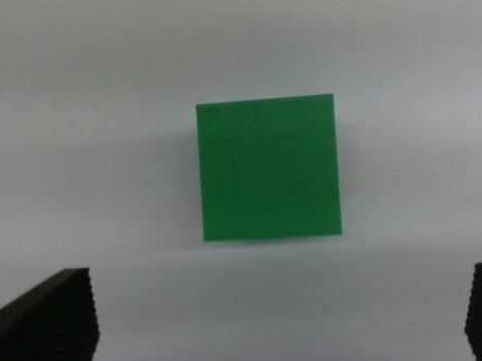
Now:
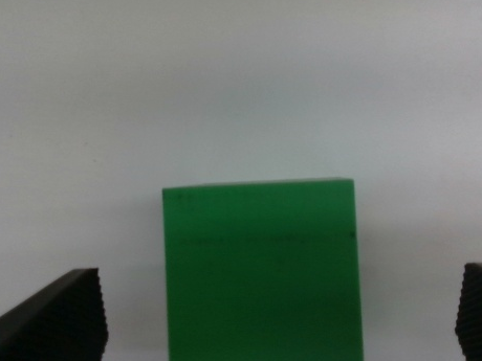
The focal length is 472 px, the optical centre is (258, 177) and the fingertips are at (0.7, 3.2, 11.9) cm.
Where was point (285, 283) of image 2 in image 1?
[283, 168]
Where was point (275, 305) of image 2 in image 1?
[275, 183]
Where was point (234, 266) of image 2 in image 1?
[247, 157]
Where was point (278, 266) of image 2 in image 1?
[277, 156]
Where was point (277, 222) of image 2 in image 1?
[277, 126]
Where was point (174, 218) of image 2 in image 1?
[205, 125]
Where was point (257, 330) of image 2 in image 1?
[263, 201]
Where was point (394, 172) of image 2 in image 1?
[371, 105]
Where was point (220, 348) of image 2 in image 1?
[238, 215]
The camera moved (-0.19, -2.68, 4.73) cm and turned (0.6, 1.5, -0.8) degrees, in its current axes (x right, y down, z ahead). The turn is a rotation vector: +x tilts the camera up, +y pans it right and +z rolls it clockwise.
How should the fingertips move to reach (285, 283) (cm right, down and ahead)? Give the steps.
Same point in image 1: (283, 168)
Lens distortion: small
With the camera's turn undone = (283, 168) rotated by (-0.6, -1.5, 0.8) degrees = (271, 173)
Shift in y = 173 - 283 = -110 px
Pixels from centre = 173 - 177 = -4 px
Depth = (focal length * move down - pixels from centre * move ahead) / shift = (472 * (-2.68) - (-4) * 4.73) / (-110) = (-1264.96 - (-18.92)) / (-110) = -1246.04 / (-110) = 11.3 cm
Right of the camera = (x - centre x) * depth / focal length = (285 - 258) * 11.3 / 472 = 0.6 cm
Down from the camera = (y - centre y) * depth / focal length = (283 - 177) * 11.3 / 472 = 2.5 cm
From the fingertips = (right, down, depth) - fingertips = (0.6, 2.5, 11.3) - (0.7, 3.2, 11.9) = (-0.1, -0.7, -0.6) cm
Would closing now pinch that exact spot? yes
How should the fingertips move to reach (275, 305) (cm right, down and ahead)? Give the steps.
Same point in image 1: (275, 183)
Lens distortion: small
With the camera's turn undone = (275, 183) rotated by (-0.6, -1.5, 0.8) degrees = (263, 188)
Shift in y = 188 - 305 = -117 px
Pixels from centre = 188 - 177 = 11 px
Depth = (focal length * move down - pixels from centre * move ahead) / shift = (472 * (-2.68) - 11 * 4.73) / (-117) = (-1264.96 - 52.03) / (-117) = -1316.99 / (-117) = 11.3 cm
Right of the camera = (x - centre x) * depth / focal length = (275 - 258) * 11.3 / 472 = 0.4 cm
Down from the camera = (y - centre y) * depth / focal length = (305 - 177) * 11.3 / 472 = 3.1 cm
From the fingertips = (right, down, depth) - fingertips = (0.4, 3.1, 11.3) - (0.7, 3.2, 11.9) = (-0.3, -0.1, -0.6) cm
Would closing now pinch that exact spot? yes
